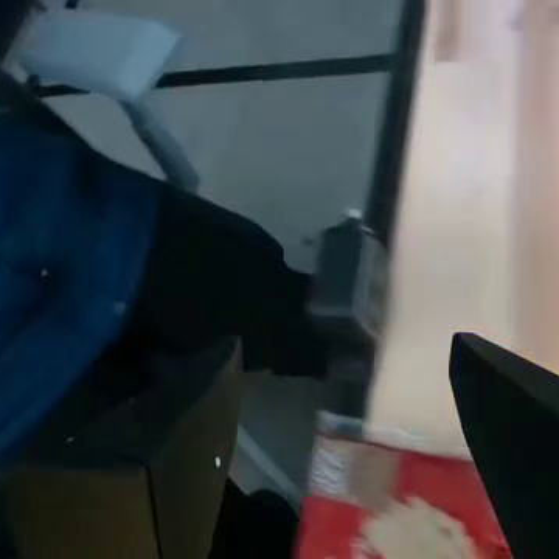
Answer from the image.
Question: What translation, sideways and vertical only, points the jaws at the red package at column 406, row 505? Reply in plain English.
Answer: Jog 0.035 meters right and 0.126 meters down.

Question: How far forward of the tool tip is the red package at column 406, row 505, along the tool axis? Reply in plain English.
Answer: 0.086 meters or so.

